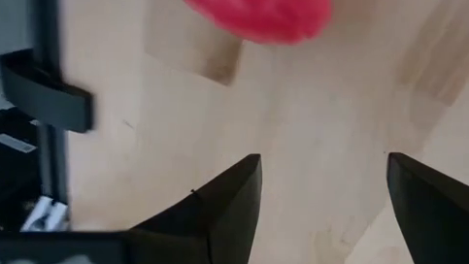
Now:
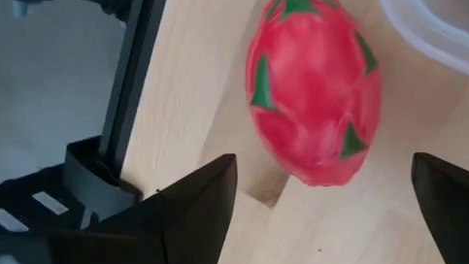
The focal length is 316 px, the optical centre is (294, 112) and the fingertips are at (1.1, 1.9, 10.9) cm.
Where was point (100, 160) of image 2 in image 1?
[38, 67]
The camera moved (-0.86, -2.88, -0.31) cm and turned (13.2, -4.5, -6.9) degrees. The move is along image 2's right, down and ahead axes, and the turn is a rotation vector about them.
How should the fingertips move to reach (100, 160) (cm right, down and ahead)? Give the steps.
Same point in image 1: (38, 67)
Lens distortion: small
Without the rotation = (38, 67) rotated by (-13.2, 4.5, 6.9) degrees = (83, 114)
Disparity in y = 114 - 160 = -46 px
Pixels from centre = 114 - 112 = 2 px
Depth = (focal length * move down - pixels from centre * move ahead) / disparity = (316 * (-2.88) - 2 * (-0.31)) / (-46) = (-910.08 - (-0.62)) / (-46) = -909.46 / (-46) = 19.8 cm
Right of the camera: about -12.3 cm
Down from the camera: about 3.1 cm
Offset = (right, down, depth) - fingertips = (-12.3, 3.1, 19.8) - (1.1, 1.9, 10.9) = (-13.4, 1.2, 8.9) cm
Between the fingers? no
